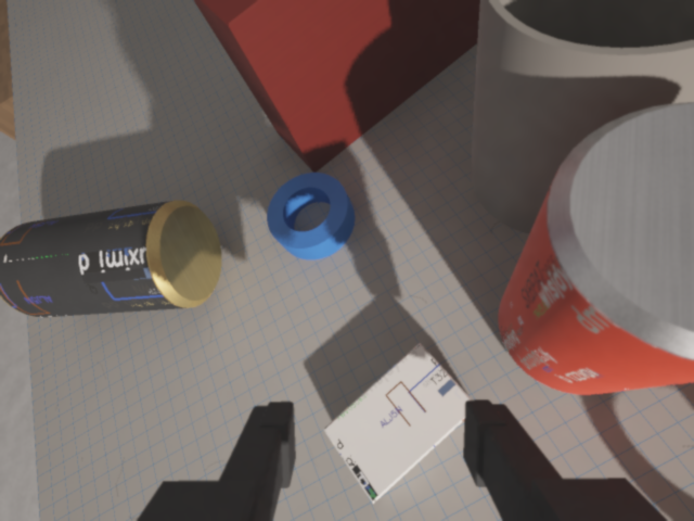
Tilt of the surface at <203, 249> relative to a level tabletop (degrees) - 90 deg
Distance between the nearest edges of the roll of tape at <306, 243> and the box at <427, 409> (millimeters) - 81 mm
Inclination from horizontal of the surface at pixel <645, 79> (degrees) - 90 deg
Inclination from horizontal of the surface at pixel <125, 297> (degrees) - 67 deg
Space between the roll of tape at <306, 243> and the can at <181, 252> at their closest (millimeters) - 39 mm
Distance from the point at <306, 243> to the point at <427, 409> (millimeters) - 114 mm
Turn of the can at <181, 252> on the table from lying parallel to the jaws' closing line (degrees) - 1 deg
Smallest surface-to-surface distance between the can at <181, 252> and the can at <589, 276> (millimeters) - 172 mm
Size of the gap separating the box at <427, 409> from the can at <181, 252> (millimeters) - 107 mm
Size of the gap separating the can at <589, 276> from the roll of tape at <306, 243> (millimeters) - 98 mm
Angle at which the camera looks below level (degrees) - 63 deg
